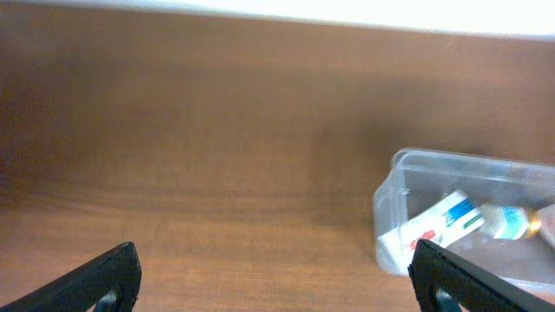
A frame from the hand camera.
In the depth comparison of the surface at [88, 87] and the surface at [222, 41], the closer one is the surface at [88, 87].
In this image, the depth of the surface at [331, 286] is roughly 33.8 centimeters.
The surface at [314, 78] lies at roughly 49.2 centimeters from the camera.
From the viewpoint of this photo, the surface at [467, 250] is 36.9 centimeters away.
The surface at [440, 113] lies at a distance from the surface at [314, 78] of about 22.3 centimeters.
A straight line from the surface at [222, 41] to the surface at [331, 286] would be 44.5 centimeters long.
Along the camera's viewing axis, the surface at [440, 113] is 47.3 centimeters out.
